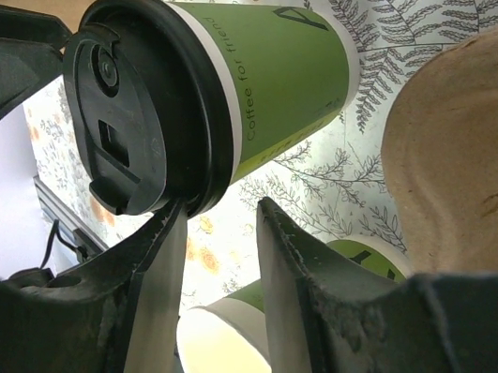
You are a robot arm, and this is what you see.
Query: Is the claim 'the black plastic lid at x=122, y=129 is not on the right side of the photo' correct?
Result: yes
Query: Name the side of the carrier at x=497, y=167 where the cup at x=281, y=82 isn't, right or left.
Result: right
Query: From the camera's view, would pushing the cup at x=281, y=82 on its left side make it slide toward the black plastic lid at x=122, y=129?
Result: no
